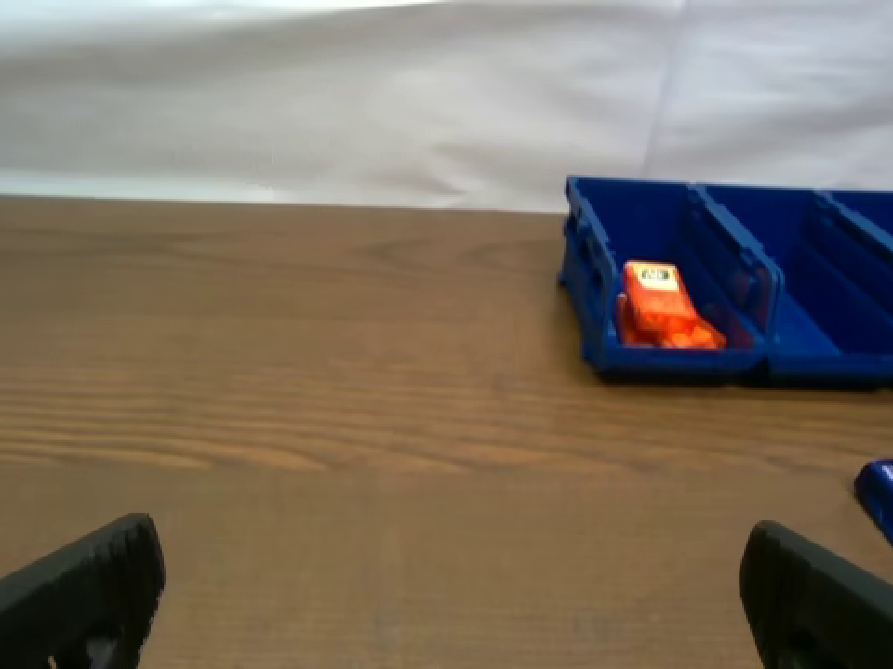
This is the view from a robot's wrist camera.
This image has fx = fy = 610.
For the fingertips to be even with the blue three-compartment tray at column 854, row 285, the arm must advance 33.0 centimetres.
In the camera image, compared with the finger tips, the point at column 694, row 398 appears higher.
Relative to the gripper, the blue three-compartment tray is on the right.
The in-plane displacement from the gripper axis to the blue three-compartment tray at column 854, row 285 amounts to 26.4 centimetres to the right and 7.8 centimetres down.
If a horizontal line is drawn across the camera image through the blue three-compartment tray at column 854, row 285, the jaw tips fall below it.
